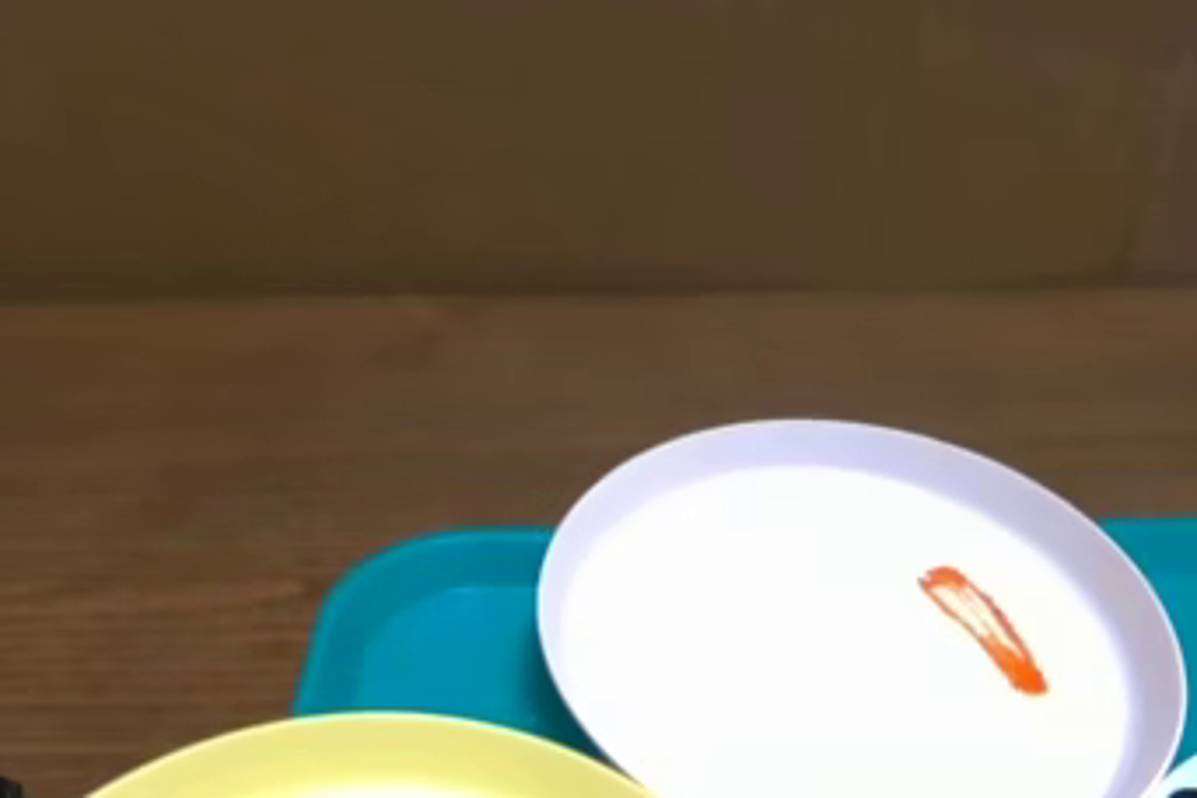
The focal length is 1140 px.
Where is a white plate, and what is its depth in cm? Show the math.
Location: (778, 684)
Edge pixels: (544, 577), (1176, 735)
Apparent span = sqrt((1176 - 544)**2 + (735 - 577)**2) = 651 px
Physical span ~ 18.2 cm
Depth = focal length * physical span / apparent span = 1140 * 18.2 / 651 = 31.9 cm
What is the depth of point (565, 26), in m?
0.56
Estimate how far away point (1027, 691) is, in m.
0.34
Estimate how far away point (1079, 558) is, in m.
0.36
